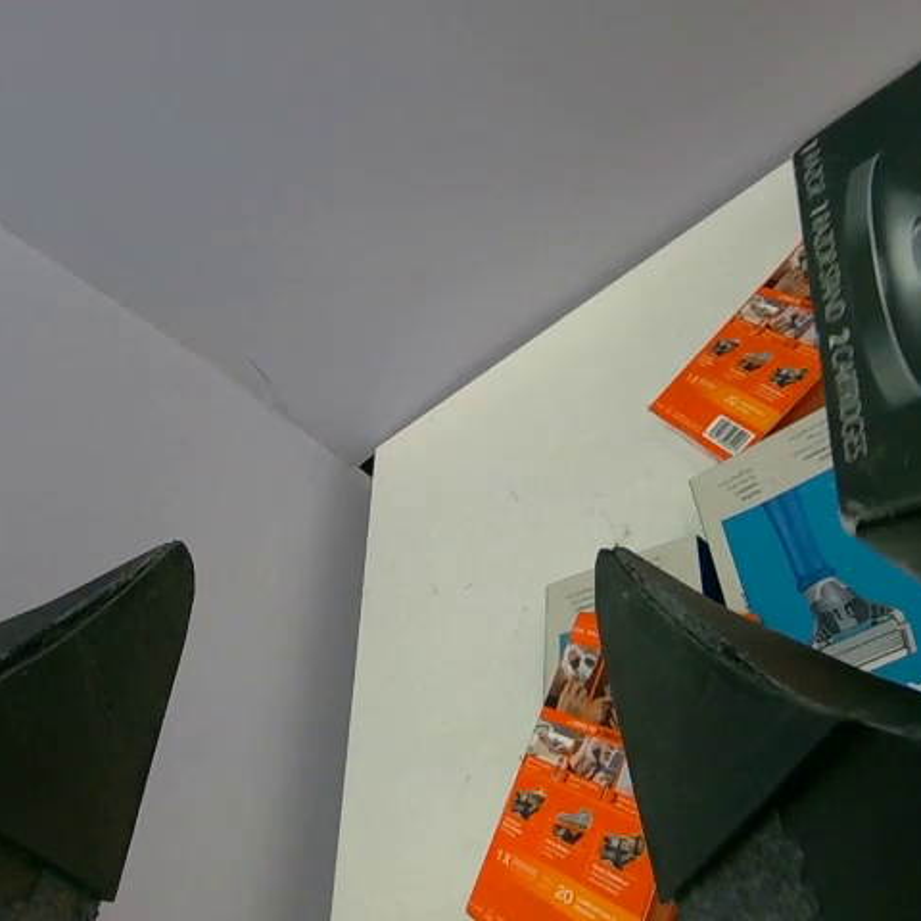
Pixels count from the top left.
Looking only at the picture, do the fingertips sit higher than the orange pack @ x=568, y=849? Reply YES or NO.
YES.
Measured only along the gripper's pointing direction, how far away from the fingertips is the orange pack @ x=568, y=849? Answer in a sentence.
Along the tool axis, the orange pack @ x=568, y=849 sits beyond the tool tip by 8 mm.
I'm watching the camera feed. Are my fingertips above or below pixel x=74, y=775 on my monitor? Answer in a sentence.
In the image, the fingertips are above pixel x=74, y=775.
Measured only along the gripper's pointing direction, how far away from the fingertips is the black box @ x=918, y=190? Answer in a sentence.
Along the tool axis, the black box @ x=918, y=190 sits beyond the tool tip by 48 mm.
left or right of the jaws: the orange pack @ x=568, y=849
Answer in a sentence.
The side of the gripper that the orange pack @ x=568, y=849 is on is the right.
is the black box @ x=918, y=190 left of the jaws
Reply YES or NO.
NO.
